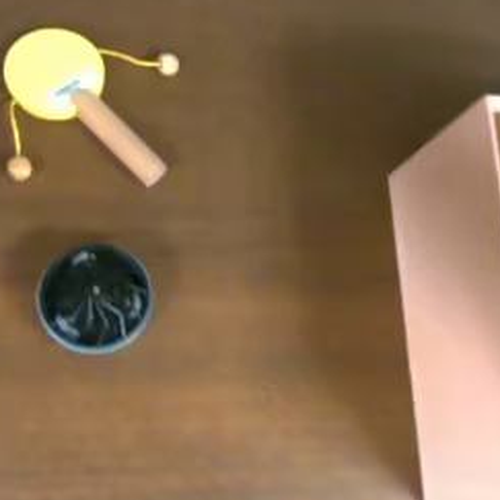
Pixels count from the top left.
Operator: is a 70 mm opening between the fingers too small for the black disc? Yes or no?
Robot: No.
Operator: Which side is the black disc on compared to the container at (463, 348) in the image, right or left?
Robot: left
